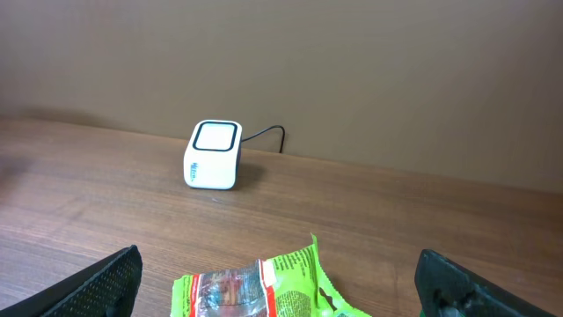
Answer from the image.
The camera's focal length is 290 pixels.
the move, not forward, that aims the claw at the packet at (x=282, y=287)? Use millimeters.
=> right 3, down 148
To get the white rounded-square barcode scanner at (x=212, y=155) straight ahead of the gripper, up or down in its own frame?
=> down
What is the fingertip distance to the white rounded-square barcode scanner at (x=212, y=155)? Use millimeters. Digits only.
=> 405
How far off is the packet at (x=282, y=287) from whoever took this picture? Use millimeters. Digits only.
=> 264
